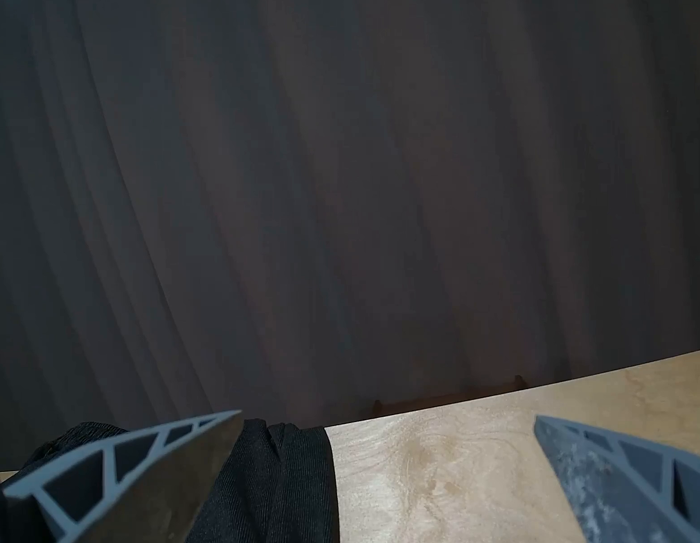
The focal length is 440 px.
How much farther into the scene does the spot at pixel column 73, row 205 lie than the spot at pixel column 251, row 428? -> 79.3 cm
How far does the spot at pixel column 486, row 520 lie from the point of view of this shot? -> 22.1 cm
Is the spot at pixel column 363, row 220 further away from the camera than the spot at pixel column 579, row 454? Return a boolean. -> true
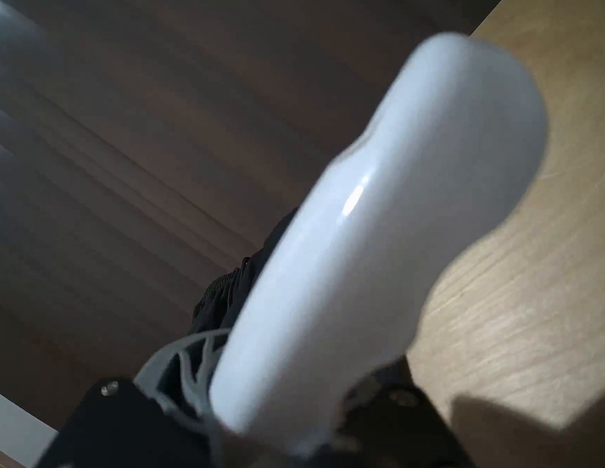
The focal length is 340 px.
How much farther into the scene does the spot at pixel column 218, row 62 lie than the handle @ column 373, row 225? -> 92.5 cm
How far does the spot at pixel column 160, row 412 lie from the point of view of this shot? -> 6.9 cm
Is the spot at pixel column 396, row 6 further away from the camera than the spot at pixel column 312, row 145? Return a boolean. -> false
